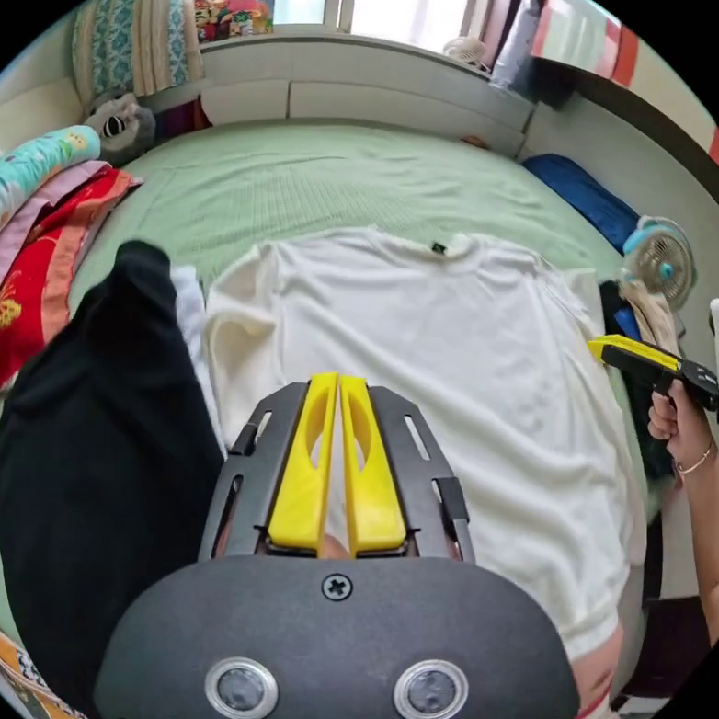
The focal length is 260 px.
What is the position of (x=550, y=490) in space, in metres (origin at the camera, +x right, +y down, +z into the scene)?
(0.213, 0.135, 0.215)

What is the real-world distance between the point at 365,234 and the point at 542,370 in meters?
0.306

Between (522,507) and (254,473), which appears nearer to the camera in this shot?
(254,473)

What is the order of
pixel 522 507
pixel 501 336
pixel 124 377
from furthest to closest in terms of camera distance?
1. pixel 501 336
2. pixel 522 507
3. pixel 124 377

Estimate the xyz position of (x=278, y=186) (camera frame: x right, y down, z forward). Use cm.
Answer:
(-15.2, -34.6, 43.4)

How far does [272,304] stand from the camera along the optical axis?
26.7 cm

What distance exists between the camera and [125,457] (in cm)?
11.6

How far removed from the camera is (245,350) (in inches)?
8.55

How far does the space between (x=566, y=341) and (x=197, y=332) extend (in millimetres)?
471

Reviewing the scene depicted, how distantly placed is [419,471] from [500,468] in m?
0.203

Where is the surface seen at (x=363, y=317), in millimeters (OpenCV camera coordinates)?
(5, -45, 277)

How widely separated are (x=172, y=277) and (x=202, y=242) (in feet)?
0.591

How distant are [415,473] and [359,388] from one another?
49 millimetres

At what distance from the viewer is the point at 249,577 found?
3.9 cm

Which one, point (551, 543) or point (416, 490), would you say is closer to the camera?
point (416, 490)

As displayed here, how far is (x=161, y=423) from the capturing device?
0.405 feet

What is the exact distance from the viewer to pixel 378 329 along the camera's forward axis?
27.2 cm

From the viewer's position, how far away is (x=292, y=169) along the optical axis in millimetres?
489

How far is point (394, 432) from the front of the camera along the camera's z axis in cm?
9.0

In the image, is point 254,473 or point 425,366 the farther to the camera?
point 425,366

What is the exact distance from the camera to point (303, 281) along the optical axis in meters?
0.291

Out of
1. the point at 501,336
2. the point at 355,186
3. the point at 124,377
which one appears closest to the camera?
the point at 124,377

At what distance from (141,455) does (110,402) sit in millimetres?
48
